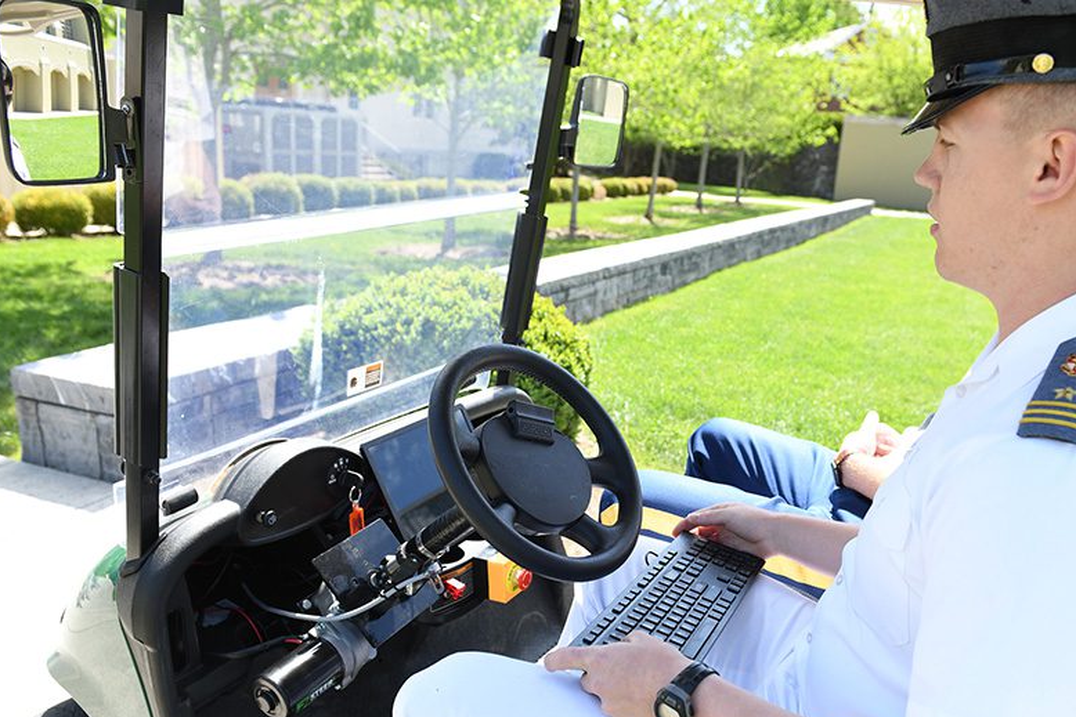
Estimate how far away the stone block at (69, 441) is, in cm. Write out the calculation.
Edges: (38, 404), (107, 478)
Real span ≈ 45.8 cm
Span in the image = √((107 − 38)² + (478 − 404)²) = 101 px
Focal length ≈ 950 px
Distance = focal length × real span ÷ span in the image = 950 × 45.8 ÷ 101 = 430.8 cm
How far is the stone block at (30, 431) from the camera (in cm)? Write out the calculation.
Edges: (25, 399), (32, 464)
Real span ≈ 30.2 cm
Span in the image = √((32 − 25)² + (464 − 399)²) = 65 px
Distance = focal length × real span ÷ span in the image = 950 × 30.2 ÷ 65 = 441.4 cm
